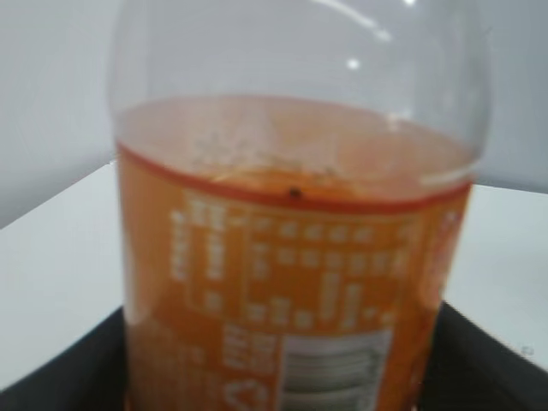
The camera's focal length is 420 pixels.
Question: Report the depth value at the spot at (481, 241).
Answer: approx. 439 mm

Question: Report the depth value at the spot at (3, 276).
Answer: approx. 318 mm

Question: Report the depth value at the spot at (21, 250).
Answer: approx. 348 mm

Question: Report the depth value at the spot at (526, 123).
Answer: approx. 557 mm

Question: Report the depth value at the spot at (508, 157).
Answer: approx. 584 mm

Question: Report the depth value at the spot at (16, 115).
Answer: approx. 420 mm

